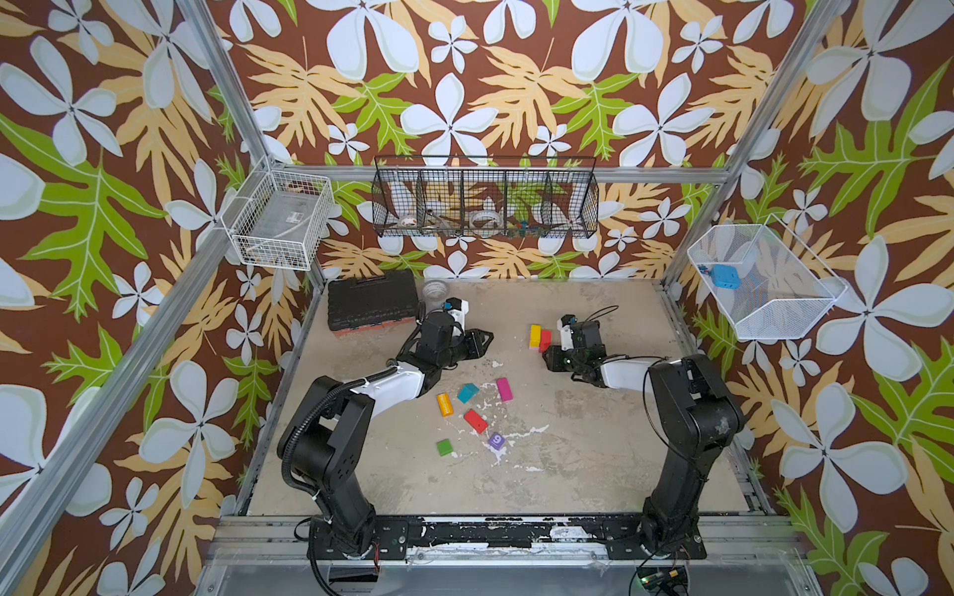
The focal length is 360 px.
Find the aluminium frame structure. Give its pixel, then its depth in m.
(767, 553), 0.741 m
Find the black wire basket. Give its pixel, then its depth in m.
(422, 195), 0.985 m
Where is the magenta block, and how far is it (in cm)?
(506, 395), 96.3 cm
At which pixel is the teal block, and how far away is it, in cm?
(468, 390), 95.2 cm
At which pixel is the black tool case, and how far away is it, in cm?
(366, 301), 112.0 cm
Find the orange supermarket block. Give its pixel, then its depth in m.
(446, 408), 0.928 m
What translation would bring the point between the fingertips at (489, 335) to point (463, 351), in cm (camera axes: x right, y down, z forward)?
-6.1, 3.1, -10.0
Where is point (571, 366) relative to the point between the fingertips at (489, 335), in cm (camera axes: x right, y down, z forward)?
19.9, 7.4, -2.1
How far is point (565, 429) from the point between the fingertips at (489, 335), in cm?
30.2
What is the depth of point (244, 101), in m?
0.821
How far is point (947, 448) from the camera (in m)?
0.508
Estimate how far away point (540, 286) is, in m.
1.226
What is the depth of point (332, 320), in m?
1.052
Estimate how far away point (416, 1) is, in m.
0.692
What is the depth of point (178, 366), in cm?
66.4
